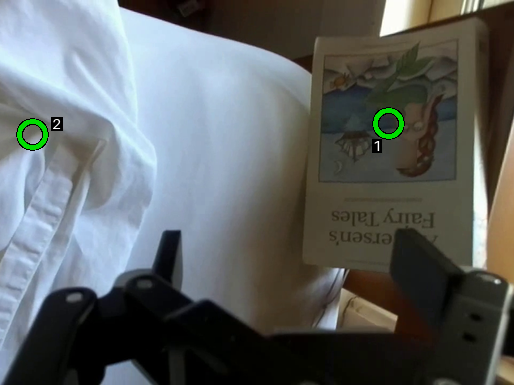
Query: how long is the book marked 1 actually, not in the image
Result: 7.8 in
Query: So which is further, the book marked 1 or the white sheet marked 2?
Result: the book
